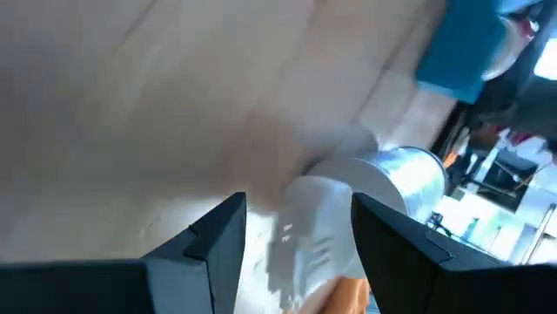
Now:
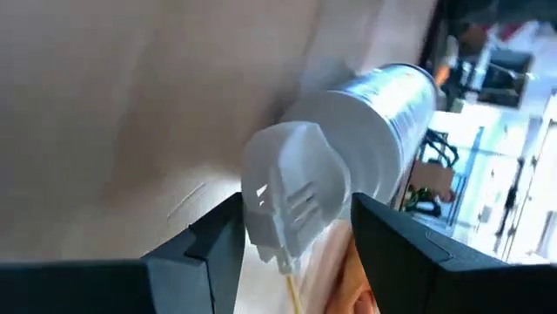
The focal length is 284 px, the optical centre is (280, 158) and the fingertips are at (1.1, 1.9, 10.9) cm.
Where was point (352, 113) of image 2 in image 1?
[374, 182]
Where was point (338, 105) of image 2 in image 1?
[364, 173]
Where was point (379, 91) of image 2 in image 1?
[399, 168]
